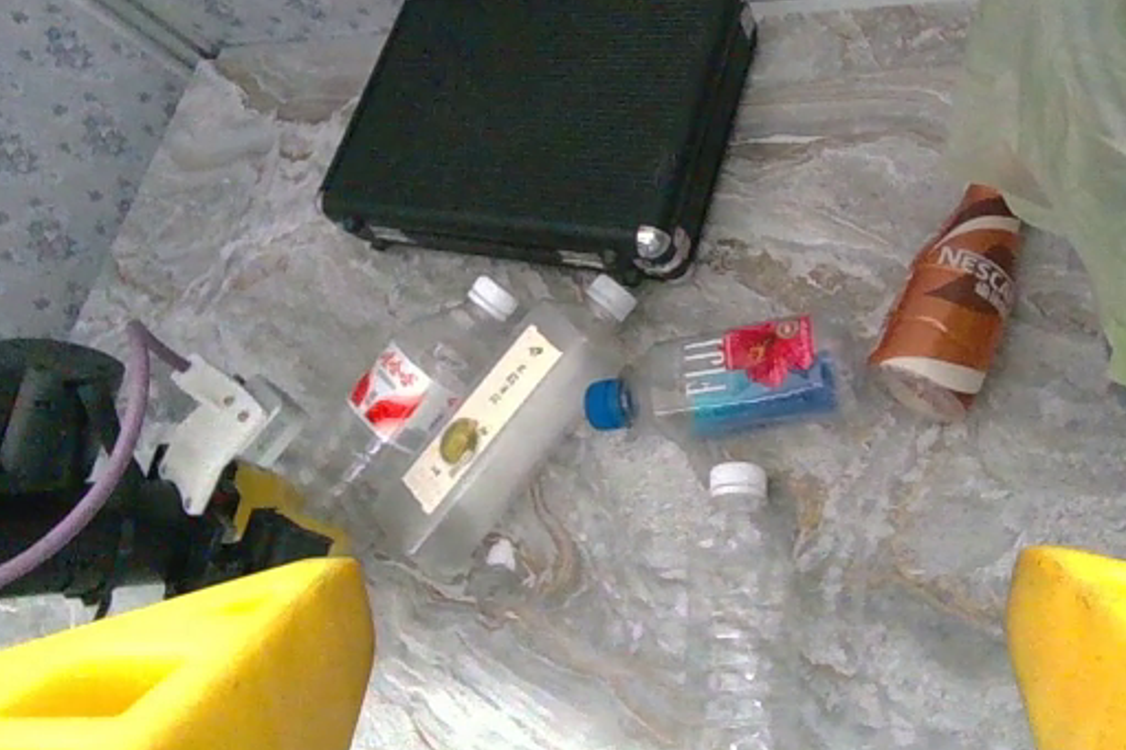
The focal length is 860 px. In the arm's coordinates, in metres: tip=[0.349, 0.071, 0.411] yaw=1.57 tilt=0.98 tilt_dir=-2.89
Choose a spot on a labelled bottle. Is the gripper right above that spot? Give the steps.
Labelled bottle: at (460, 482)
Spot straight below the gripper: (970, 692)
Offset right in the picture ≈ -0.266 m
Offset up in the picture ≈ 0.117 m
Picture right, in the arm's axes = (cos(yaw), sin(yaw)) = (cos(1.57), sin(1.57)) = (0.001, 1.000)
Picture up, in the arm's axes = (-sin(yaw), cos(yaw)) = (-1.000, 0.001)
Move = offset right · picture right + offset up · picture up = -0.266 · (0.001, 1.000) + 0.117 · (-1.000, 0.001) = (-0.117, -0.266) m
Goal = tip + move = (0.349, 0.071) + (-0.117, -0.266) = (0.232, -0.195) m
Length of the move = √((-0.117)² + (-0.266)²) = 0.291 m
Lined up (within 0.02 m)? 0.291 ≥ 0.02, so no
